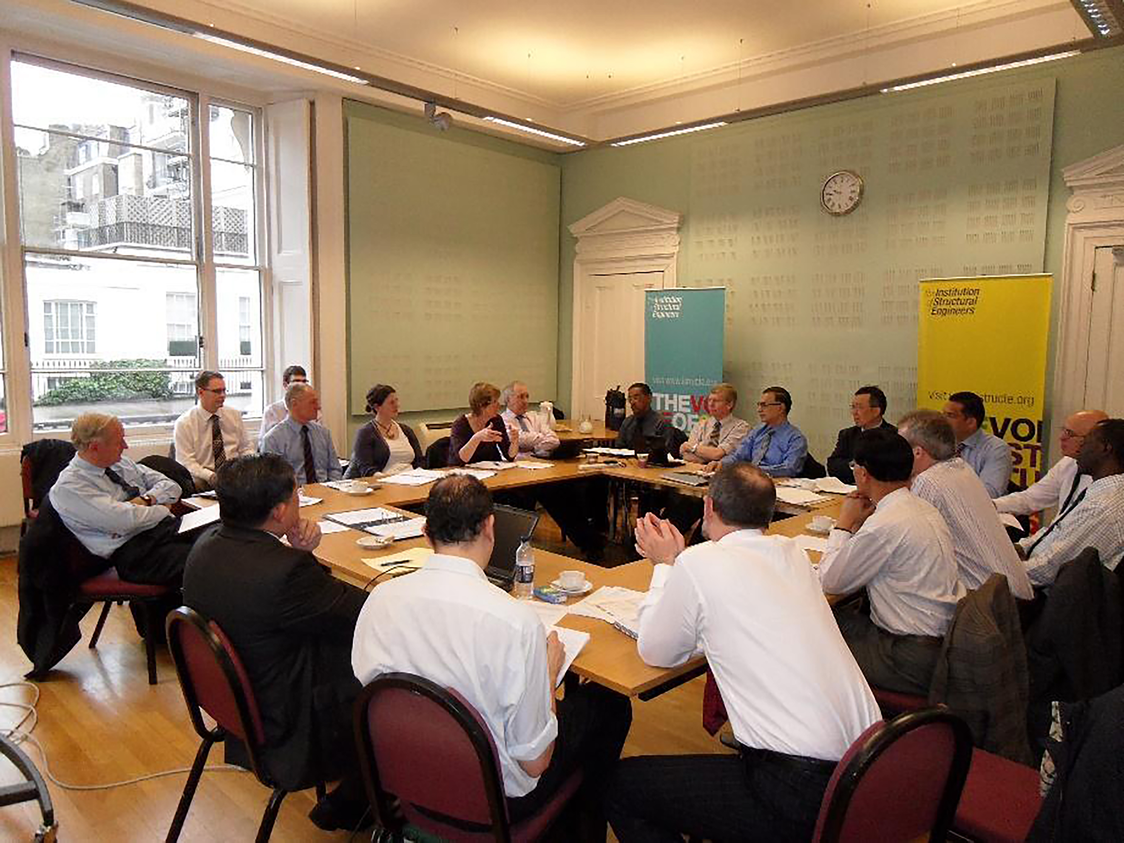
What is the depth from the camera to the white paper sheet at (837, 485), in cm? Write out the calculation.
Edges: (814, 482), (856, 488)
Actual size parallel to the image plane ≈ 26.1 cm
Apparent size = sqrt((856 - 814)^2 + (488 - 482)^2) = 42 px
Focal length ≈ 780 px
Depth = focal length * actual size / apparent size = 780 * 26.1 / 42 = 484.7 cm
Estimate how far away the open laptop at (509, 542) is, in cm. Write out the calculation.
Edges: (519, 508), (500, 587)
Actual size parallel to the image plane ≈ 29.3 cm
Apparent size = sqrt((519 - 500)^2 + (587 - 508)^2) = 81 px
Depth = focal length * actual size / apparent size = 780 * 29.3 / 81 = 282.1 cm
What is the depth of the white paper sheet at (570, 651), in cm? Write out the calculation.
Edges: (589, 633), (554, 685)
Actual size parallel to the image plane ≈ 18.1 cm
Apparent size = sqrt((589 - 554)^2 + (685 - 633)^2) = 63 px
Depth = focal length * actual size / apparent size = 780 * 18.1 / 63 = 224.1 cm
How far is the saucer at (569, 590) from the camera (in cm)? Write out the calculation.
Edges: (550, 586), (592, 587)
Actual size parallel to the image plane ≈ 14.9 cm
Apparent size = sqrt((592 - 550)^2 + (587 - 586)^2) = 42 px
Depth = focal length * actual size / apparent size = 780 * 14.9 / 42 = 276.7 cm
